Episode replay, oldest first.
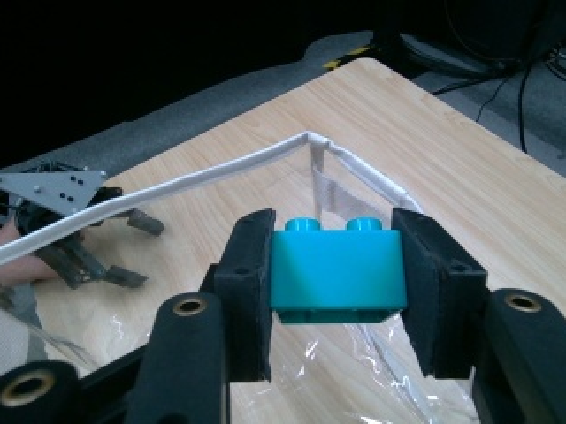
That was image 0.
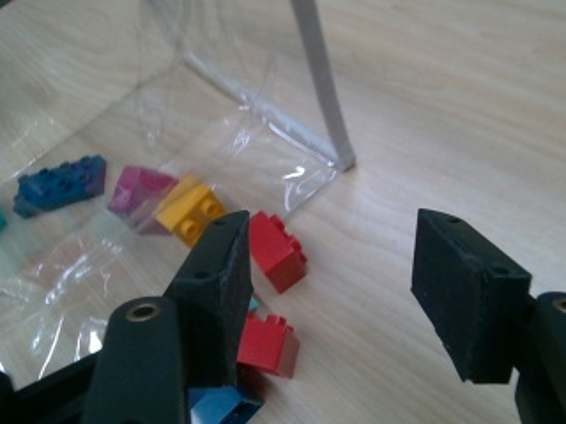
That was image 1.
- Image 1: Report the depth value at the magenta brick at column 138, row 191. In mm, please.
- Close to 226 mm.
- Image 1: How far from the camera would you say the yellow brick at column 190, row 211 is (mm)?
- The yellow brick at column 190, row 211 sits about 211 mm away.
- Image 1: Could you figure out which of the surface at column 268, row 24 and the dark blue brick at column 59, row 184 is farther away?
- The surface at column 268, row 24 is farther.
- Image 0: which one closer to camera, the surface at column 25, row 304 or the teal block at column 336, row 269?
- I'd say the teal block at column 336, row 269.
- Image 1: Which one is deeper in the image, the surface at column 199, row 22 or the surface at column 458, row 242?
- The farther one is the surface at column 199, row 22.
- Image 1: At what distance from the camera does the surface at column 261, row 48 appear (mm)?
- Somewhere near 321 mm.
